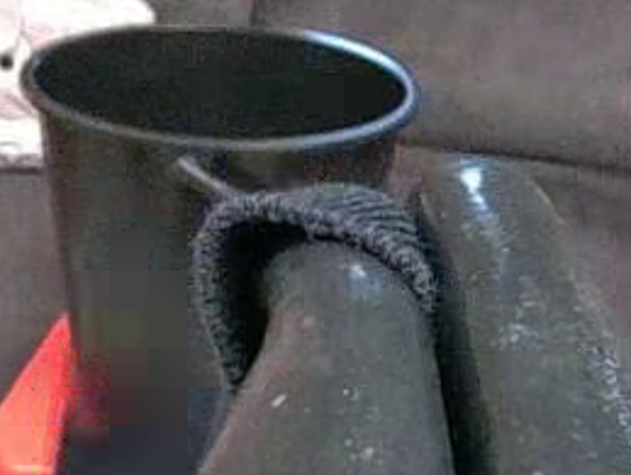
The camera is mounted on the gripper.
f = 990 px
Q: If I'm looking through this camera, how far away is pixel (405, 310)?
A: Pixel (405, 310) sits about 2.8 inches away.
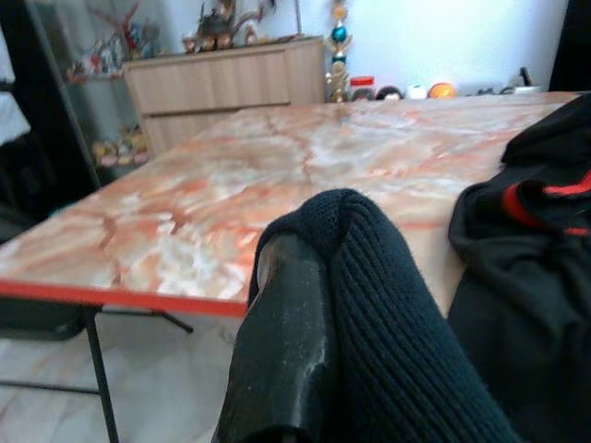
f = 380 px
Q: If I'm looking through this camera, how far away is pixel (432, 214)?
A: Pixel (432, 214) sits about 16.1 inches away.
